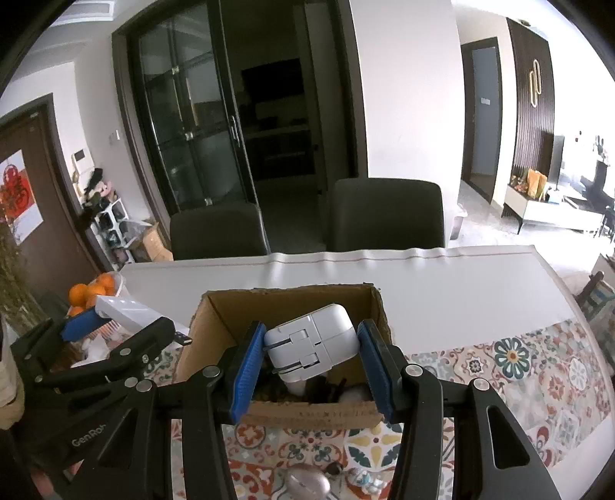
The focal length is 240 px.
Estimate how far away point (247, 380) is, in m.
0.082
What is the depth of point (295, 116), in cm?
243.9
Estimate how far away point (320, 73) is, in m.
1.070
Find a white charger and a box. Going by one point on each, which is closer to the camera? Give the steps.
White charger: pixel (304, 348), depth ≈ 10.5 cm
Box: pixel (223, 318), depth ≈ 34.0 cm
Comparison: 10.5 < 34.0
Closer: white charger
